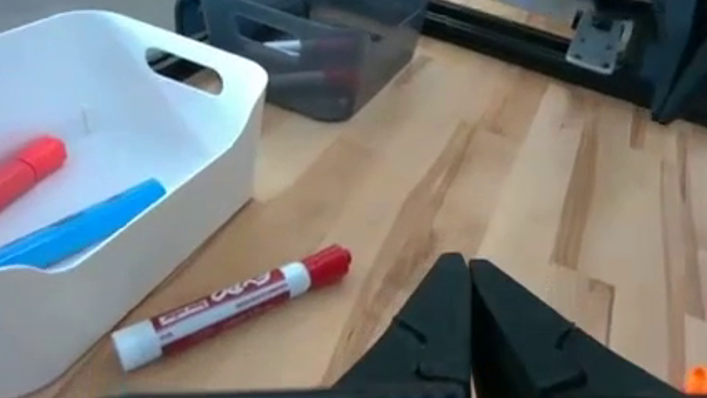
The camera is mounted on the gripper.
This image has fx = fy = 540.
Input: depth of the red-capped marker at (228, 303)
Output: 27 centimeters.
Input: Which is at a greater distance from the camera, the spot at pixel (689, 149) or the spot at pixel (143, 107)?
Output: The spot at pixel (689, 149).
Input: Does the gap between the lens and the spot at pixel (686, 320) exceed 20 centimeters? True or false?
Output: True.
